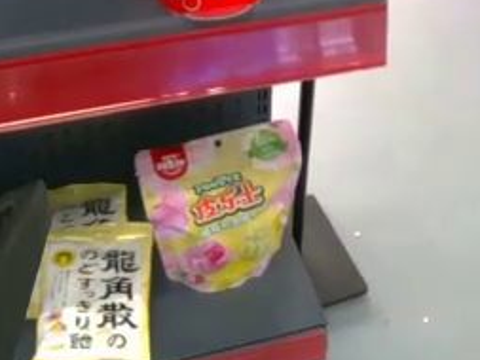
[request] If the image were rotated 180 degrees, which side of the yellow packet seen at column 90, row 292 would the pink-and-green pouch seen at column 217, row 207 be on, right or left?
Options: left | right
[reply] left
[request] If you number the objects in this photo along a horizontal line so that the yellow packet seen at column 90, row 292 gets a smaller number than the pink-and-green pouch seen at column 217, row 207, do you start counting from the left or right?
Options: left | right
[reply] left
